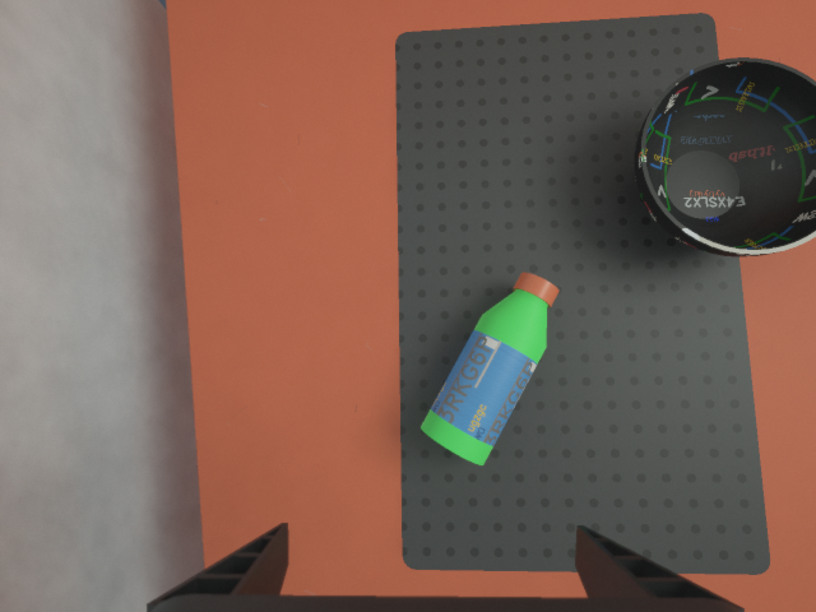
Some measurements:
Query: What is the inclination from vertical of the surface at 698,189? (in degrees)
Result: 90
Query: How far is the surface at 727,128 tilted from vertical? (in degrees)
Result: 50
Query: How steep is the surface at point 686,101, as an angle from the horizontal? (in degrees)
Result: 58
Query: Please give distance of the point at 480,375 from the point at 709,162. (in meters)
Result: 0.252
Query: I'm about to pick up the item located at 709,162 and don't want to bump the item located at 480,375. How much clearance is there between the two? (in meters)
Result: 0.082
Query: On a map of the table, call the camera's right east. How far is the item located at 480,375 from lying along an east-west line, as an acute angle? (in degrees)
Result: 61
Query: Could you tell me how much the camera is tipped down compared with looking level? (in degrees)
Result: 82
